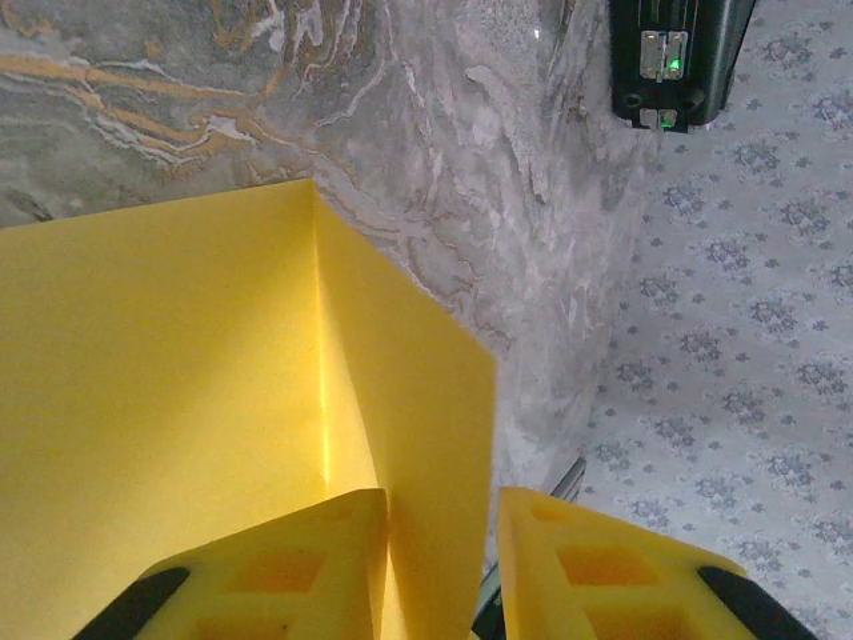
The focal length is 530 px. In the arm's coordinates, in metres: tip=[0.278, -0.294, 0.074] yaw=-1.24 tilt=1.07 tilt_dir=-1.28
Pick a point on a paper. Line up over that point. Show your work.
Paper: at (200, 374)
Going straight down, the gripper lands at: (214, 418)
Error right in the picture ≈ 0.000 m
Error up in the picture ≈ 0.013 m
Picture right, in the arm's axes = (cos(yaw), sin(yaw)) = (cos(-1.24), sin(-1.24)) = (0.325, -0.946)
Picture up, in the arm's axes = (-sin(yaw), cos(yaw)) = (0.946, 0.325)
Move = error right × picture right + error up × picture up = 0.000 × (0.325, -0.946) + 0.013 × (0.946, 0.325) = (0.012, 0.004) m
Goal = tip + move = (0.278, -0.294) + (0.012, 0.004) = (0.290, -0.290) m
Length of the move = √(0.012² + 0.004²) = 0.013 m
Lined up before moving (within 0.02 m)? 0.013 < 0.02, so yes
